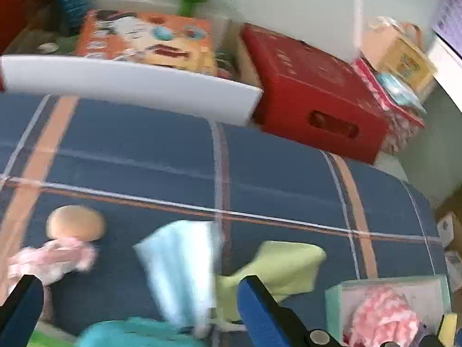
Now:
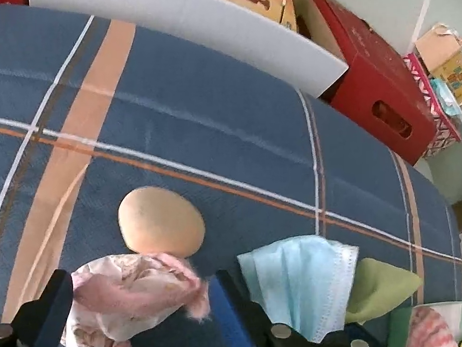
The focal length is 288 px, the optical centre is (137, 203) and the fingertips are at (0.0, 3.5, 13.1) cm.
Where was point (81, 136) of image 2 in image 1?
[34, 179]
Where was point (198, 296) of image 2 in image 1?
[80, 256]
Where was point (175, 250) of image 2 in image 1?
[78, 235]
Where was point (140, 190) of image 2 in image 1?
[64, 207]
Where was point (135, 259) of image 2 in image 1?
[53, 242]
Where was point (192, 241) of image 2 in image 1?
[94, 232]
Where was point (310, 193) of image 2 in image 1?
[211, 199]
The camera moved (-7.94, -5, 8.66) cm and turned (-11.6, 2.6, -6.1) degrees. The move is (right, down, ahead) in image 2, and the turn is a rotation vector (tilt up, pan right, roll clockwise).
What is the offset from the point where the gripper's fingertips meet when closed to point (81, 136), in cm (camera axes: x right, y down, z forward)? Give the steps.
Match in image 1: (34, 179)
Lens distortion: too large to triangulate
Depth by eye ≈ 18.8 cm
Right of the camera ≈ -3.8 cm
Down from the camera ≈ -4.5 cm
Offset = (right, down, depth) - fingertips = (-3.8, -4.5, 18.8) - (0.0, 3.5, 13.1) = (-3.8, -8.0, 5.7) cm
Between the fingers? no
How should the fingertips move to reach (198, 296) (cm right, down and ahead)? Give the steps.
Match in image 1: (80, 256)
Lens distortion: small
Corrected for the turn = (80, 256) rotated by (11.6, -2.6, 6.1) degrees = (65, 190)
Parallax in x = 65 - 198 = -133 px
Pixels from centre = 65 - 137 = -72 px
Depth = (focal length * move right - pixels from centre * move ahead) / parallax = (288 * (-7.94) - (-72) * 8.66) / (-133) = (-2286.72 - (-623.52)) / (-133) = -1663.2 / (-133) = 12.5 cm
Right of the camera ≈ 2.8 cm
Down from the camera ≈ 4.3 cm
Offset = (right, down, depth) - fingertips = (2.8, 4.3, 12.5) - (0.0, 3.5, 13.1) = (2.8, 0.8, -0.6) cm
Between the fingers? maybe
